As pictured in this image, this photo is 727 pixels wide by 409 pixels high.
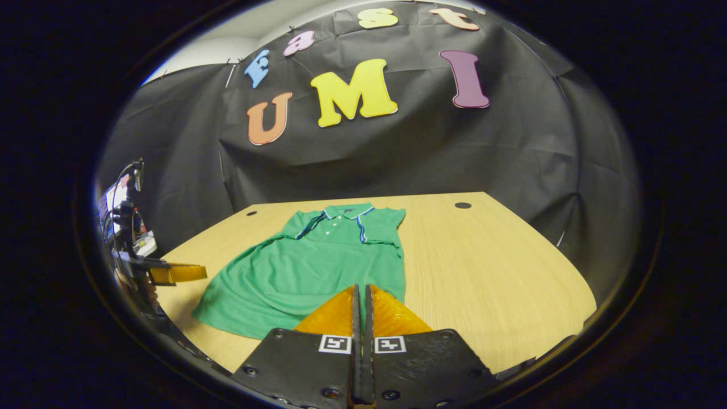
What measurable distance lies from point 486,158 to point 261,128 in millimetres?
1048

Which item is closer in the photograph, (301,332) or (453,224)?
(301,332)

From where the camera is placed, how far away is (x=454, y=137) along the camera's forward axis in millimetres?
546

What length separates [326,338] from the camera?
64 mm

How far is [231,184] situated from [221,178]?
0.088 metres

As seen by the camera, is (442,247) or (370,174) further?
(370,174)

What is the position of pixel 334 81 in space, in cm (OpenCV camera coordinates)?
(-13.2, -61.7, 58.1)

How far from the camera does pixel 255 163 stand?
0.827 meters

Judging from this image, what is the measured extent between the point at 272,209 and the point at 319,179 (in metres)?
0.263

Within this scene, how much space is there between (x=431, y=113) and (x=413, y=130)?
10.6cm

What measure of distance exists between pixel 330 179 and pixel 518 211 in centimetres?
79.5

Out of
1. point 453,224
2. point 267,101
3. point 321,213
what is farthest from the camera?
point 267,101

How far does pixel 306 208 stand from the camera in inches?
26.99

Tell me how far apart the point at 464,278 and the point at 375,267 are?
16.1 centimetres

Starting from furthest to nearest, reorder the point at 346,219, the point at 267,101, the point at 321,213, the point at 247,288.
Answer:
the point at 267,101
the point at 321,213
the point at 346,219
the point at 247,288

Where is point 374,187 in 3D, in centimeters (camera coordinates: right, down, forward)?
(3.5, -10.2, 73.1)

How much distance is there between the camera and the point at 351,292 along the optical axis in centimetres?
12.9

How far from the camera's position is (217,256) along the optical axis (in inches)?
15.11

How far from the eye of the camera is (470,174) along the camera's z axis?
0.588 metres

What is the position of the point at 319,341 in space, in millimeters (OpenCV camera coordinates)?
(-21, 69, 61)

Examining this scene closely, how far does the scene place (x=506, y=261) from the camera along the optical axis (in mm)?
253

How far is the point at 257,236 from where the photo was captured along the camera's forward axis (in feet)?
1.619

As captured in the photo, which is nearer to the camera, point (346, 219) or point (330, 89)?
point (346, 219)
